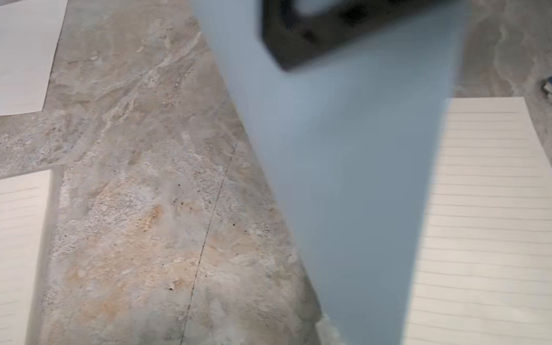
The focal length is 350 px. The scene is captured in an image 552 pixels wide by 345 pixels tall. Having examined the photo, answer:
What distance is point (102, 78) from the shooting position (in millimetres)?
365

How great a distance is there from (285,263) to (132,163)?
0.158m

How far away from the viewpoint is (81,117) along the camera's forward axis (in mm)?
333

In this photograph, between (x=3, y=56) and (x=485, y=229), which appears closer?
(x=485, y=229)

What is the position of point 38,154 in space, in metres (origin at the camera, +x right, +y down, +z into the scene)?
(-0.227, -0.017, 0.308)

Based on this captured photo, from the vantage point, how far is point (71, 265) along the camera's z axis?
24.6cm

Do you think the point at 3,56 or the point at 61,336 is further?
the point at 3,56

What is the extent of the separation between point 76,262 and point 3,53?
30.1cm

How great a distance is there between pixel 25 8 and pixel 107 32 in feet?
0.487

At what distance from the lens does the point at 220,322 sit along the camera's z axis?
9.05 inches

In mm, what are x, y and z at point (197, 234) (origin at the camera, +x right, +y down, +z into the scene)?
(-62, 45, 264)

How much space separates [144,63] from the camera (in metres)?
0.379

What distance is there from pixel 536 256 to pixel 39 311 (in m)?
0.347

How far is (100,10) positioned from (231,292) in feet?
1.272

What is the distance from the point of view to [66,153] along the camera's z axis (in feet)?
1.011

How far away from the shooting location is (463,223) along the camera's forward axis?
277mm

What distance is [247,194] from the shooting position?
28.6 cm

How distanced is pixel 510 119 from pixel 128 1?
1.415 ft

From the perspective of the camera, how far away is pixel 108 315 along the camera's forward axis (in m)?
0.228

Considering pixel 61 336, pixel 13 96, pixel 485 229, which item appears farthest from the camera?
pixel 13 96

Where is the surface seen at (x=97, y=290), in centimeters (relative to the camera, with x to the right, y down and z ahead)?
(-13.1, 8.1, 23.7)

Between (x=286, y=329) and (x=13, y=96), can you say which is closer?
(x=286, y=329)

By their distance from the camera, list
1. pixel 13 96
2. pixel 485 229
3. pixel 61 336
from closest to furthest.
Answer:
pixel 61 336
pixel 485 229
pixel 13 96
